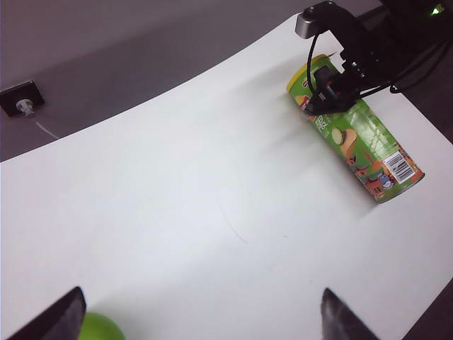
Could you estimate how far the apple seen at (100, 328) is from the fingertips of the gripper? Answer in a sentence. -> Distance from the claw tips to the apple seen at (100, 328) is estimated at 9.2 inches.
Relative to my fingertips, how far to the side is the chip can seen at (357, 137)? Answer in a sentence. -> The sideways correction needed to align the end effector with the chip can seen at (357, 137) is 6.5 inches to the right.
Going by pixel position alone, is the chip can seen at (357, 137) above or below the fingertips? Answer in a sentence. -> In the picture, the chip can seen at (357, 137) is above the fingertips.
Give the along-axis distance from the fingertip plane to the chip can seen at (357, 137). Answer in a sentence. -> The approach-axis offset between the TCP and the chip can seen at (357, 137) is 12.5 inches.
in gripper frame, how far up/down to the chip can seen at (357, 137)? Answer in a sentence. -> For the arm to point straight at the chip can seen at (357, 137), its up/down shift in the tool frame is 3.3 inches down.
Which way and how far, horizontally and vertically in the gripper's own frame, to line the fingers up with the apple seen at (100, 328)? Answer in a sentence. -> The sideways and vertical offset from the gripper's axis to the apple seen at (100, 328) is 4.2 inches to the left and 6.9 inches down.
